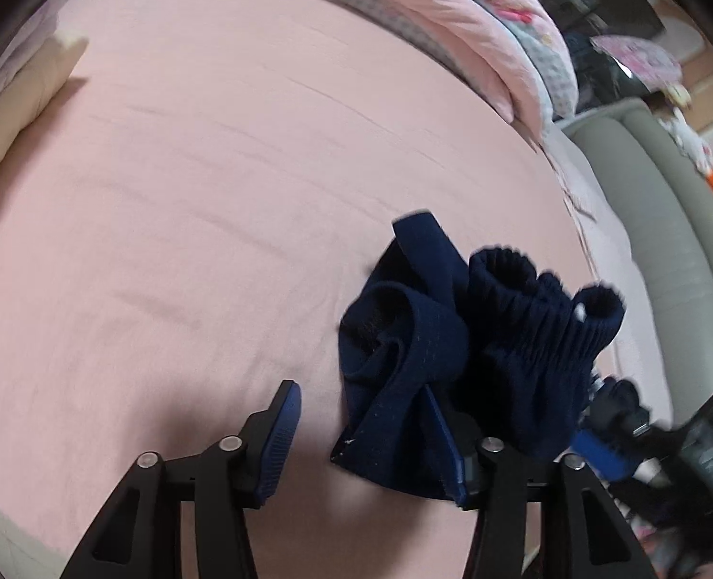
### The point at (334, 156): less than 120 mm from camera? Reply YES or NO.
NO

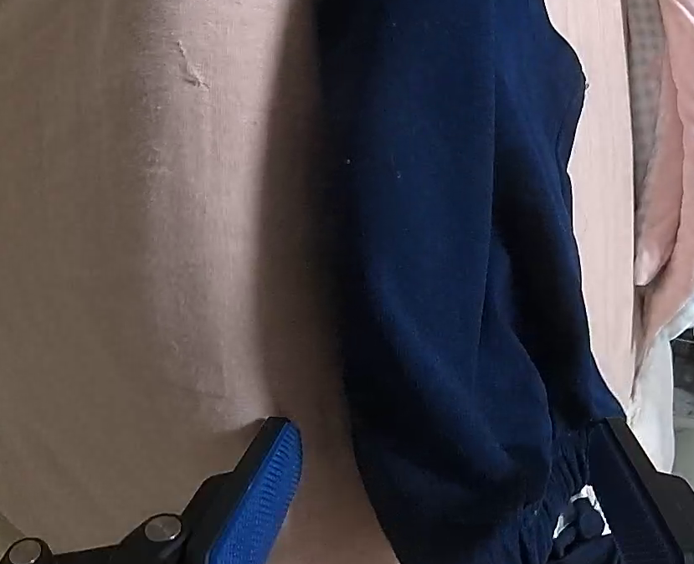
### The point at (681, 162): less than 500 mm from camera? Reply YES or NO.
NO

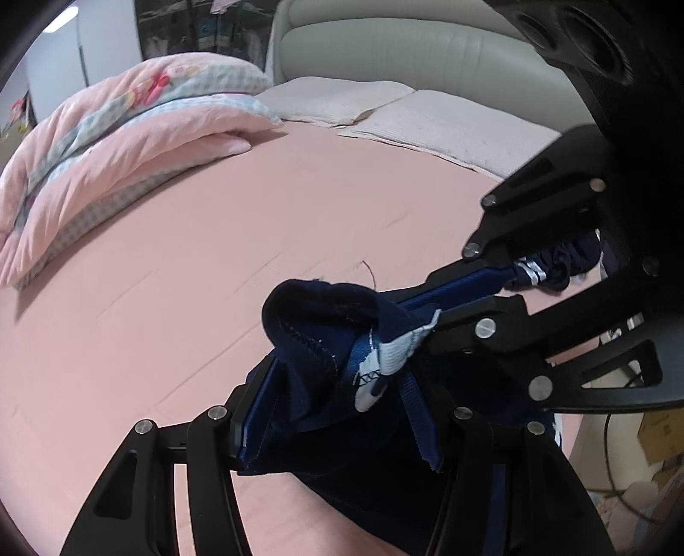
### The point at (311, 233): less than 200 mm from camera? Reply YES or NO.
NO

